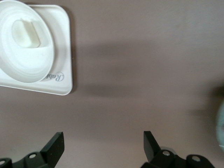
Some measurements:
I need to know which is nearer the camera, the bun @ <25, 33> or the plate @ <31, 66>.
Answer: The bun, by the look of it.
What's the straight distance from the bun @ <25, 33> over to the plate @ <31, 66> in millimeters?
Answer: I'd say 97mm.
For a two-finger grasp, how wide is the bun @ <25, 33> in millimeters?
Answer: Probably around 52mm.
